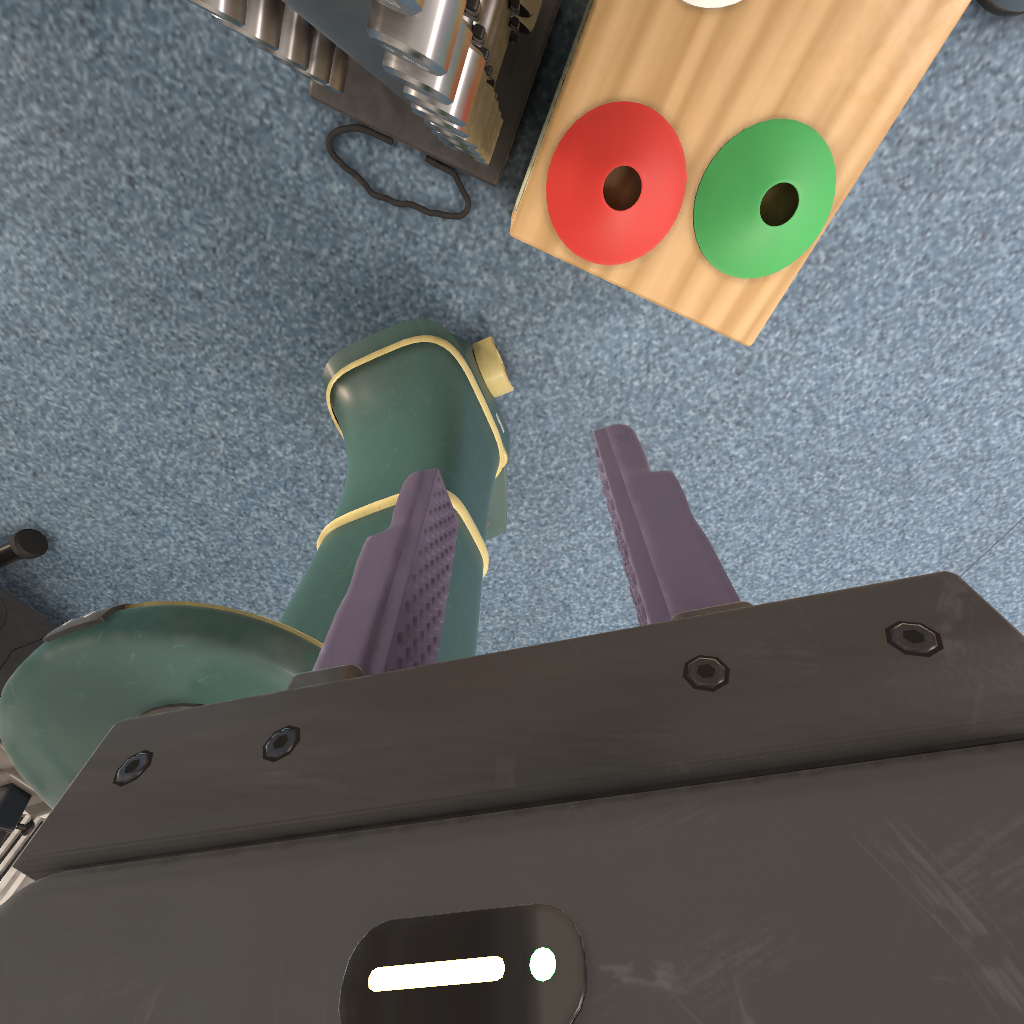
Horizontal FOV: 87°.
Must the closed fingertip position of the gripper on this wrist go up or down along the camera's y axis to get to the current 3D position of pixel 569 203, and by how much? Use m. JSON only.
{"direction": "up", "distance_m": 0.392}

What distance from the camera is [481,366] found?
133.2 cm

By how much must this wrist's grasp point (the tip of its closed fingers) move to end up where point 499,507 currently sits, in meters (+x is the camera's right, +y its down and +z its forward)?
(-0.036, -0.002, 1.264)

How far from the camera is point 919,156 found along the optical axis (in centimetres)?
121.6

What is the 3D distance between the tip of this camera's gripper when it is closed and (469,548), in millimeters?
745

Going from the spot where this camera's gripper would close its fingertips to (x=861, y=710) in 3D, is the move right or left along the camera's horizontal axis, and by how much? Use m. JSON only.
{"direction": "right", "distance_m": 0.030}

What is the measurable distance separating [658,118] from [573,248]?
0.572 feet

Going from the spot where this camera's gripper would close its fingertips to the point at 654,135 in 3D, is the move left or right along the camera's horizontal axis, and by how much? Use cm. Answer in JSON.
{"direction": "right", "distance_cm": 17.3}

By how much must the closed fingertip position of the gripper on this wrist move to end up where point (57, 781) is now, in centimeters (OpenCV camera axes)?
(-41.1, 25.1, 32.5)

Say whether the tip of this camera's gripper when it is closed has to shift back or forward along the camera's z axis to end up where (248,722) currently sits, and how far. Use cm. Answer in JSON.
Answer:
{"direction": "back", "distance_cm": 8.4}

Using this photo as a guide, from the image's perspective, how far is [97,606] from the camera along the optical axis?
1924 mm

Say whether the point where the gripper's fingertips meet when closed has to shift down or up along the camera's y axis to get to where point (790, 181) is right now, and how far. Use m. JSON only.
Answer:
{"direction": "up", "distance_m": 0.397}

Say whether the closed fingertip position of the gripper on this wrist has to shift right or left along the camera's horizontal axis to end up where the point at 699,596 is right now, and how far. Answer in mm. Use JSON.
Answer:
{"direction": "right", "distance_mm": 26}

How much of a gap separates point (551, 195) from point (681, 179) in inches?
6.66

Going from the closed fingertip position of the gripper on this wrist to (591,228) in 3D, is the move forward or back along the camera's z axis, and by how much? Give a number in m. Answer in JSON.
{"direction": "forward", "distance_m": 0.548}

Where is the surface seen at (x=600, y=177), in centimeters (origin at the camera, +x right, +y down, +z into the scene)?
(10.9, -41.1, 65.4)

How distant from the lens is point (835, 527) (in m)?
1.737

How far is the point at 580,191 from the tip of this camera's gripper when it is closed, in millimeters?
662

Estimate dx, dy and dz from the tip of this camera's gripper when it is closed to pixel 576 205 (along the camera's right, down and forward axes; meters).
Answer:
(0.080, -0.387, 0.536)

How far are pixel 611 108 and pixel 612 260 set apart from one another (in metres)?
0.171
